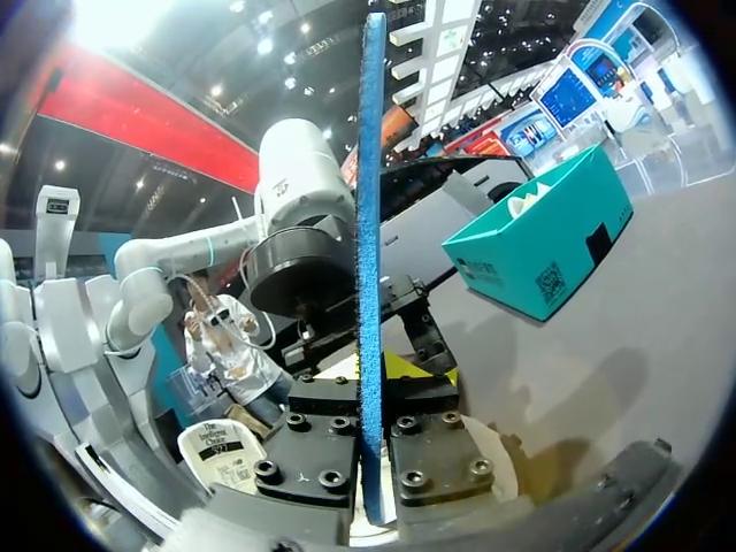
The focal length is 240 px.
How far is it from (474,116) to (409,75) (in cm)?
245.2

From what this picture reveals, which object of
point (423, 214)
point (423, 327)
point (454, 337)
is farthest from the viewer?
point (423, 214)

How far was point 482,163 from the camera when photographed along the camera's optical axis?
2437mm

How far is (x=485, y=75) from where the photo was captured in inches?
215.99

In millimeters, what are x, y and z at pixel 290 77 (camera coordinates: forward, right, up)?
(4075, -1866, 4218)

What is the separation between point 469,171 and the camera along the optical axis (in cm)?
245.6

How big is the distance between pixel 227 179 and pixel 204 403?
5.29 meters

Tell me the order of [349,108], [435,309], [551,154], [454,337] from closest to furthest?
[454,337] < [435,309] < [551,154] < [349,108]

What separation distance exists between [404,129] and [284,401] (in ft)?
22.81

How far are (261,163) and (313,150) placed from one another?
0.240 feet

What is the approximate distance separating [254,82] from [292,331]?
5.18m

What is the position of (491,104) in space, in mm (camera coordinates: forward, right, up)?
(6026, 3878, 5258)

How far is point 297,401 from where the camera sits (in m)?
0.07

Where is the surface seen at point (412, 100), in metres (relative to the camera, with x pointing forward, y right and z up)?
(5.975, 1.154, 4.845)

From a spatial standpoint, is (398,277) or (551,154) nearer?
(398,277)

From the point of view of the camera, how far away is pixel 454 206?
98.85 inches

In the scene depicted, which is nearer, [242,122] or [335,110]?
[242,122]

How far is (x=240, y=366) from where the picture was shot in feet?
3.73

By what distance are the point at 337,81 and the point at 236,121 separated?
2.62 m

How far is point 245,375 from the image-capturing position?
1110 mm

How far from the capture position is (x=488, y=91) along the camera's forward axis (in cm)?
587.4

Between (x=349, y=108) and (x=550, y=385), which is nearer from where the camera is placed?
(x=550, y=385)

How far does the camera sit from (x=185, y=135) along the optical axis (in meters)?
3.57
